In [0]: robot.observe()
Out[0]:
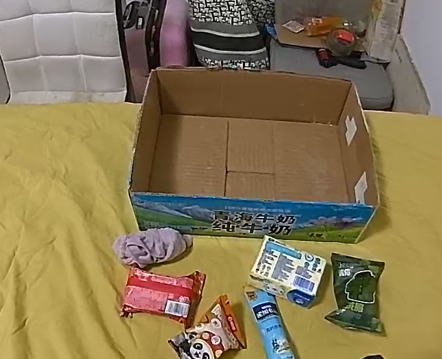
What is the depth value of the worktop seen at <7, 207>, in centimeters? 60.9 centimeters
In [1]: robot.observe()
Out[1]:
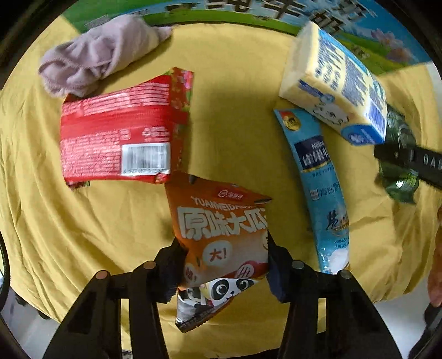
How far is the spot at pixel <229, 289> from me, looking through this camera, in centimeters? 8.3 centimeters
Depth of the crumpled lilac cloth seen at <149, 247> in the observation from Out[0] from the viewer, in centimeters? 54.4 centimeters
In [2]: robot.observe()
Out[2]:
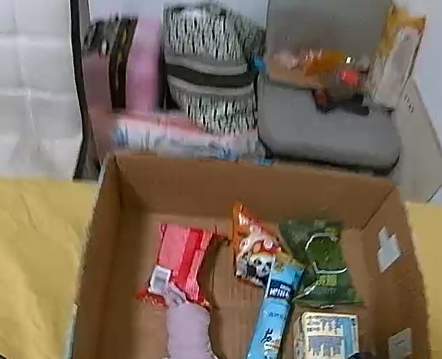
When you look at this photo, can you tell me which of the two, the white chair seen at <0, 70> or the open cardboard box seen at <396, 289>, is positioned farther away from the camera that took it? The white chair
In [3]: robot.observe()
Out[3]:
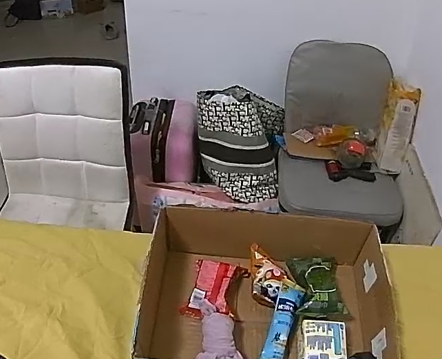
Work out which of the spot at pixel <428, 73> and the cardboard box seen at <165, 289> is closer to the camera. The cardboard box seen at <165, 289>
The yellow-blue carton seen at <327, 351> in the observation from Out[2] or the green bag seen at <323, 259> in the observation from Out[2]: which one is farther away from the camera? The green bag
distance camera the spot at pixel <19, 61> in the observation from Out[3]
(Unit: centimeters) 98.2 centimeters
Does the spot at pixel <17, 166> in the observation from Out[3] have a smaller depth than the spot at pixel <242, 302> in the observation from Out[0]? No
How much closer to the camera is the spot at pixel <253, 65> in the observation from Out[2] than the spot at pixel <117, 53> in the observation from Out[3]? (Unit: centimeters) 173.2 centimeters
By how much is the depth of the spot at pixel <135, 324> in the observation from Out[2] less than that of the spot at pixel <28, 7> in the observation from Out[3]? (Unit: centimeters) 302.8 centimeters
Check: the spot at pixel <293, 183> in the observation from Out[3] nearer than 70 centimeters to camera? No
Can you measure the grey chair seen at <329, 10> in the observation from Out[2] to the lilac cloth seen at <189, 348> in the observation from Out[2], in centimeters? 103.8 centimeters
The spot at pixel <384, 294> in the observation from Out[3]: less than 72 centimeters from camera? Yes
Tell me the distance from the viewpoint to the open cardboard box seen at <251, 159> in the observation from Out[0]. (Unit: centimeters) 68.0 centimeters
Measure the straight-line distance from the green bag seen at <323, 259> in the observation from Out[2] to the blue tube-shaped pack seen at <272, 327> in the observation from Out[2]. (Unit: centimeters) 9.4 centimeters
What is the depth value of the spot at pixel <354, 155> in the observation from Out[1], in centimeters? 12.5 centimeters
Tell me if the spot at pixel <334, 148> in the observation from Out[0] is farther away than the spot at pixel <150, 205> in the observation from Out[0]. Yes
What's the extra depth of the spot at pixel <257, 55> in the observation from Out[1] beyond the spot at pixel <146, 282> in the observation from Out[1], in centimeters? 5.0 centimeters
